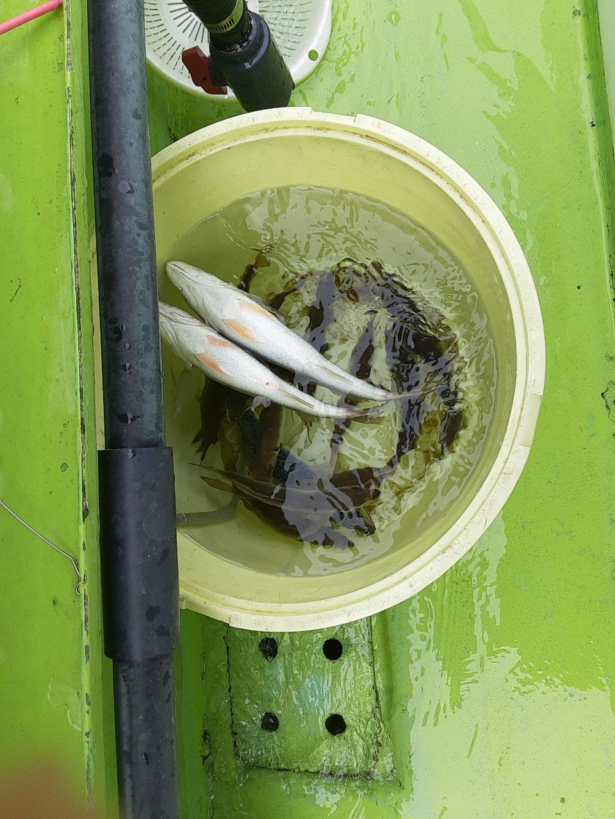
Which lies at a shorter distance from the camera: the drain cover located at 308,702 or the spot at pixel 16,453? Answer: The spot at pixel 16,453
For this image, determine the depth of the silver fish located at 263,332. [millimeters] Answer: 673 millimeters
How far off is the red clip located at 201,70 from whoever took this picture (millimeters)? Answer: 718 millimeters
